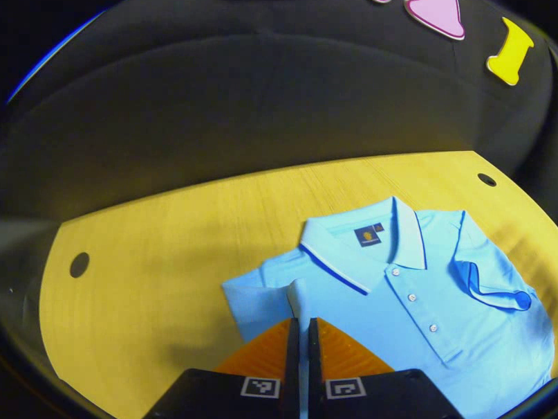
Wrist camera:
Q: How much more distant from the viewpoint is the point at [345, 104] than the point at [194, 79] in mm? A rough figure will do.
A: 84 mm.
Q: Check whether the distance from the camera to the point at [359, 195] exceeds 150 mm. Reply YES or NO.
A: YES.
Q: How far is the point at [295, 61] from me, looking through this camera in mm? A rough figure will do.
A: 196 mm.
